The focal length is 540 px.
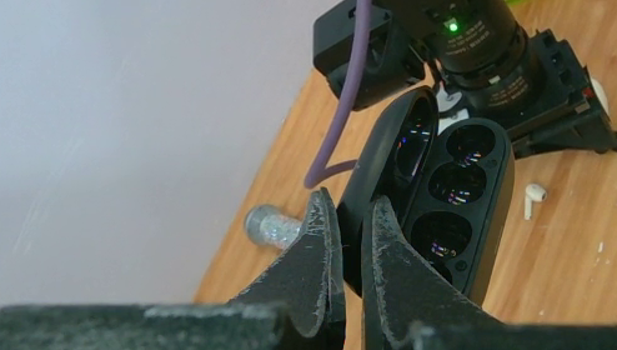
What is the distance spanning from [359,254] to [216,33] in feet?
2.158

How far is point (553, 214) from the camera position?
0.445m

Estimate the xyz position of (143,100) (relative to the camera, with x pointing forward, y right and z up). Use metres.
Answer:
(0.680, -0.201, 0.092)

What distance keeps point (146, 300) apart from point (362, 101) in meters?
0.497

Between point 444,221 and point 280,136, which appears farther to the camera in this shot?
point 280,136

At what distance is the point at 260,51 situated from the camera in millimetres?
756

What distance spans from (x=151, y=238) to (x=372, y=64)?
48.1cm

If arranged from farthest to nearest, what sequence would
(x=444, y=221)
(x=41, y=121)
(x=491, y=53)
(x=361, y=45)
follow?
(x=41, y=121) → (x=491, y=53) → (x=361, y=45) → (x=444, y=221)

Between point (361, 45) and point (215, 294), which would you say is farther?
point (215, 294)

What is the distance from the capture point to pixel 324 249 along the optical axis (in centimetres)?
10.4

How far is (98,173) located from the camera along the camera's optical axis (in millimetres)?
669

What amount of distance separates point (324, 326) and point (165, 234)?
2.275 feet

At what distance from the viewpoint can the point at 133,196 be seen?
69.9 centimetres

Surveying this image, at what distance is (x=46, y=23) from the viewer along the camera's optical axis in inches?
23.78

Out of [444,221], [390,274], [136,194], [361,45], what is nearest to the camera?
[390,274]

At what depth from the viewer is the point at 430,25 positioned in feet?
0.947

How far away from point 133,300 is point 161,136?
0.705 feet

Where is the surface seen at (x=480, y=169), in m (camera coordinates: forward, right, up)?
(0.149, 0.049, 0.002)

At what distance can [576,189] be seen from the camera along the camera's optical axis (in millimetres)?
438

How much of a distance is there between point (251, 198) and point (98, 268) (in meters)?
0.212

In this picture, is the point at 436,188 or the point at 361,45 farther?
the point at 361,45

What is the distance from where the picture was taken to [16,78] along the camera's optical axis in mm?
600

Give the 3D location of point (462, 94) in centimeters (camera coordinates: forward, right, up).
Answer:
(39.5, 11.6, 6.1)
